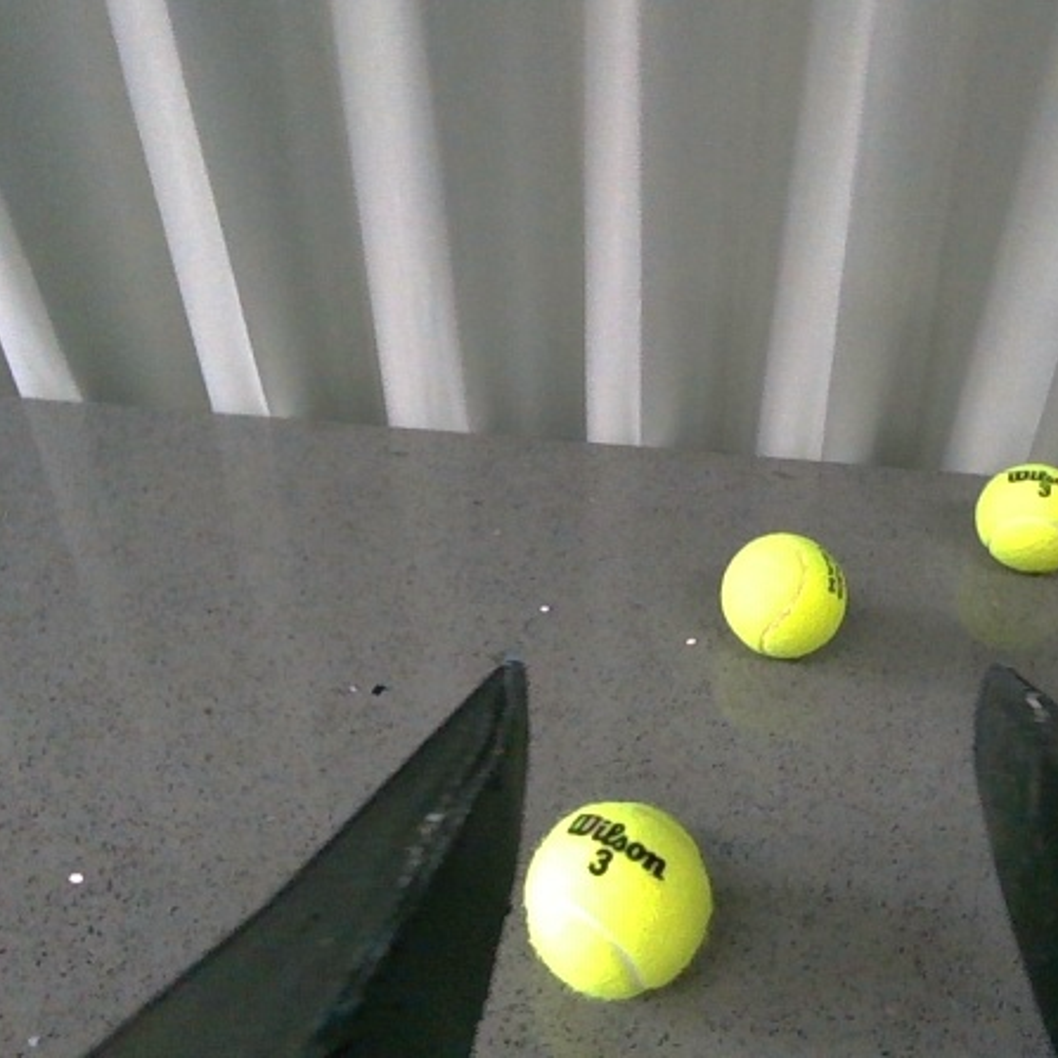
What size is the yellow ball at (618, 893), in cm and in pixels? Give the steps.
Actual size: about 6.5 cm
Edges: (618, 803), (618, 997)
Size in pixels = 997 - 803 = 194 px
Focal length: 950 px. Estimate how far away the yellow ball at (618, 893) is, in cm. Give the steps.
Distance = focal length * actual size / size in pixels = 950 * 6.5 / 194 = 31.8 cm
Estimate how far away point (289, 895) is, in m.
0.067
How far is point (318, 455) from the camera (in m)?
0.686
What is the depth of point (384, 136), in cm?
61.1
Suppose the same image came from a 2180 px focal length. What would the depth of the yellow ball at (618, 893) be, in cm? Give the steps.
Distance = focal length * actual size / size in pixels = 2180 * 6.5 / 194 = 73.0 cm
